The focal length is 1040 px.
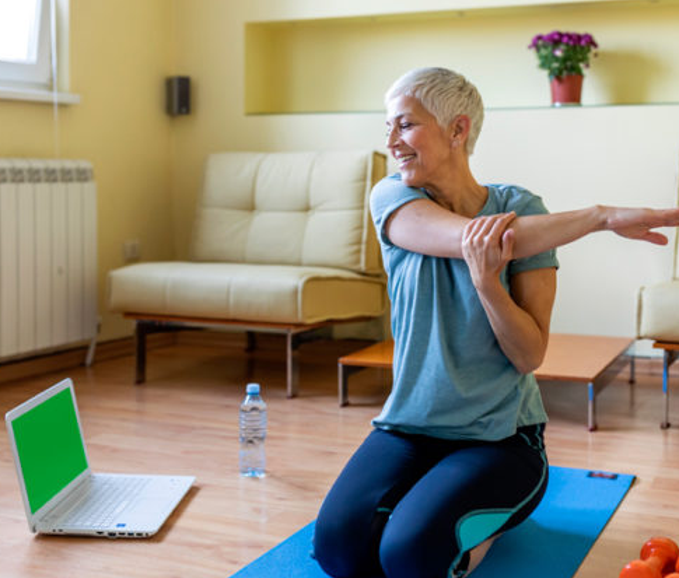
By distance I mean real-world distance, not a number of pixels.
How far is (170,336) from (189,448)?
209 cm

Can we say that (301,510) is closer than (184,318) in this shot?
Yes

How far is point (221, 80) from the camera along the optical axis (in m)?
4.88

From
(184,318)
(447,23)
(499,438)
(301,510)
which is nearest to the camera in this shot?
(499,438)

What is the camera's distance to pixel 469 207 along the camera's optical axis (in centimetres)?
207

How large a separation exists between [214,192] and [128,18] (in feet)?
2.95

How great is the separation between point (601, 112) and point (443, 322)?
248 centimetres

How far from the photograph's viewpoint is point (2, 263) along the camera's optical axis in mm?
3806

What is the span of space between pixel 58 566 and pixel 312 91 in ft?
10.9

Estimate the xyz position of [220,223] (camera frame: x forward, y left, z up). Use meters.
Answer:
(4.43, 0.51, 0.28)

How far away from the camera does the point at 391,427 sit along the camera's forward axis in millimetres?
2128

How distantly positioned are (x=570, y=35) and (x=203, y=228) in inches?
67.4

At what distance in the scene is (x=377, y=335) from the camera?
461 cm

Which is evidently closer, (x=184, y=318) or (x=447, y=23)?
(x=184, y=318)

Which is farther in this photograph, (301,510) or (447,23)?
(447,23)

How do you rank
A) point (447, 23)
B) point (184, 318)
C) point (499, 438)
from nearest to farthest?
point (499, 438) → point (184, 318) → point (447, 23)

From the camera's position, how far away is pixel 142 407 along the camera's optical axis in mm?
3520

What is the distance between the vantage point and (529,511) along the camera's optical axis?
2066 millimetres

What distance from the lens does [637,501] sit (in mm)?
2494

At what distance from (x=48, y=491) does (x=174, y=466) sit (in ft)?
1.74

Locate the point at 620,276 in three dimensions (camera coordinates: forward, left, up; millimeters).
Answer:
(4224, -1134, 51)

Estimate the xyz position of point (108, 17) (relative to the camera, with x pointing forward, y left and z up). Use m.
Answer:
(4.50, 1.00, 1.18)

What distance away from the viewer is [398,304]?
6.82ft
